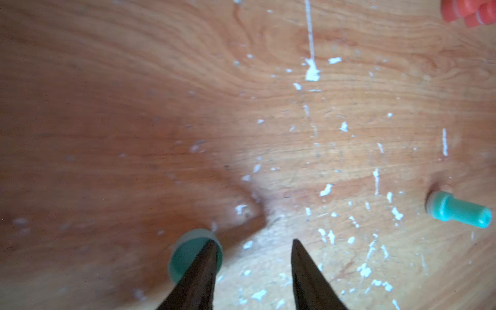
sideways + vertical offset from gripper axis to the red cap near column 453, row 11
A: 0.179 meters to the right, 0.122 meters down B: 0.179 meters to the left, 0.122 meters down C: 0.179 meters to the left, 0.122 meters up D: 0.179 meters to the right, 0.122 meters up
D
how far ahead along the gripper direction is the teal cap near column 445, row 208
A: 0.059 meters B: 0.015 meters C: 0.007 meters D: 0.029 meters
A
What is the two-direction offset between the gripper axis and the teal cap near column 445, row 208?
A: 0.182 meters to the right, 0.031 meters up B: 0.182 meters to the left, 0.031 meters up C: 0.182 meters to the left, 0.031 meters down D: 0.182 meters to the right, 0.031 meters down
D
